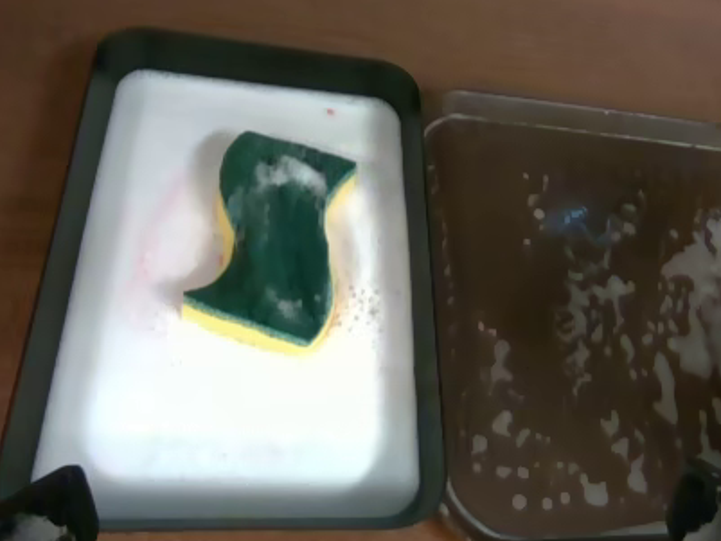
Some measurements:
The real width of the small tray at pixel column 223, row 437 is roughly 196 mm.
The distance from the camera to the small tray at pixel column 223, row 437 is 277 mm.
